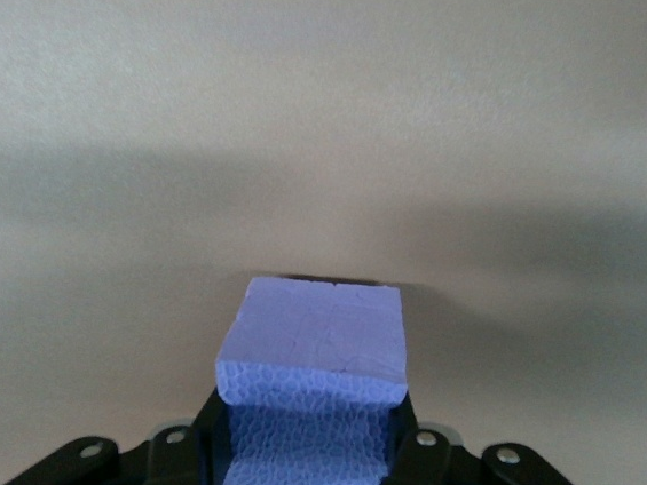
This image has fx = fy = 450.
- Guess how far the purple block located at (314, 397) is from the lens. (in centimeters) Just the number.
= 13.1
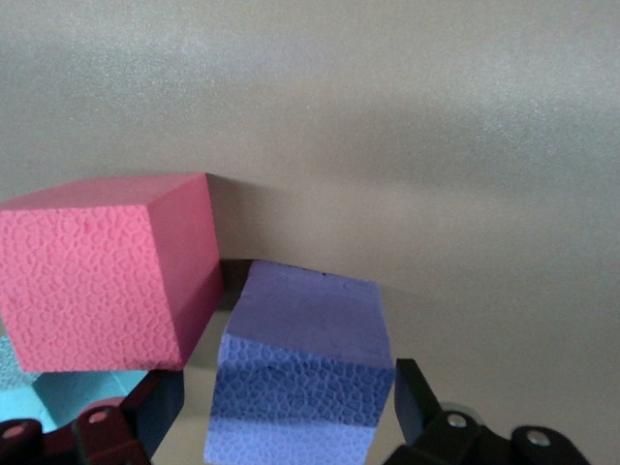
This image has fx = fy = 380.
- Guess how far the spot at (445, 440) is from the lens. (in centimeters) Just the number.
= 9.7
